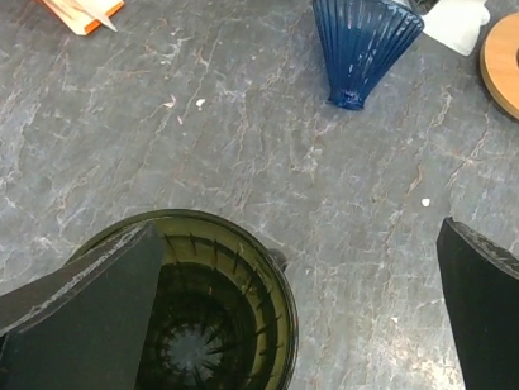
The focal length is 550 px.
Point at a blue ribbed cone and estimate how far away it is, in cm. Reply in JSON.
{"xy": [368, 27], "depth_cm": 42.5}
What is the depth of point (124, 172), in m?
0.43
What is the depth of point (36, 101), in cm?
44.6
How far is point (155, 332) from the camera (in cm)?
28.3
